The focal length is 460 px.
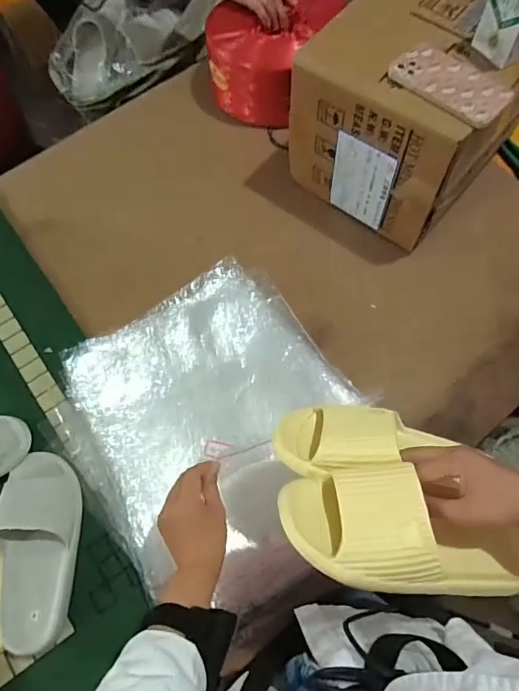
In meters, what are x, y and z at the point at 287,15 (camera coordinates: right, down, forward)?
(0.052, -0.598, 0.911)

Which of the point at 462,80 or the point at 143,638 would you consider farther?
the point at 462,80

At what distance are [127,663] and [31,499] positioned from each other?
0.33 meters

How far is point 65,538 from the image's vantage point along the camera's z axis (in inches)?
23.72

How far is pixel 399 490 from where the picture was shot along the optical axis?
0.40 m

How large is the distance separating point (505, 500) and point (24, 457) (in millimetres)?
618

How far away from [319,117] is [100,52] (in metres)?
0.59

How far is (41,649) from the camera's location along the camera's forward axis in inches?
22.06

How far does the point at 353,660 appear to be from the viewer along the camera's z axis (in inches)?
14.11

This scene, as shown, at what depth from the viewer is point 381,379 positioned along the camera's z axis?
0.74 meters

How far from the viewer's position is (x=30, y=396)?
2.367 ft

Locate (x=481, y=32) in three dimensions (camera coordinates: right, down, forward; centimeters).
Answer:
(29.9, -41.7, 66.5)

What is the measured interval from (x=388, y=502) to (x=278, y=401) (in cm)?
30.8

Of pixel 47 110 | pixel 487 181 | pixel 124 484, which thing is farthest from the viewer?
pixel 47 110

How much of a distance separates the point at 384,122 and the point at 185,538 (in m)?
0.60

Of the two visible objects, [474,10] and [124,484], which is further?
[474,10]

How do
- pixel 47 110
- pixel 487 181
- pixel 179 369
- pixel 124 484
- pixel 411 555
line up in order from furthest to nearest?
pixel 47 110 → pixel 487 181 → pixel 179 369 → pixel 124 484 → pixel 411 555

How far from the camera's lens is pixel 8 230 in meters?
0.86

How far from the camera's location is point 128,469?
0.63 meters

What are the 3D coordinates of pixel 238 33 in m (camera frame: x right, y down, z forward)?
(-0.039, -0.562, 0.902)

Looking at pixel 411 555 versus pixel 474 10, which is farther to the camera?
pixel 474 10

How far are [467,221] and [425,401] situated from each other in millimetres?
363

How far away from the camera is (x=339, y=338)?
2.562ft
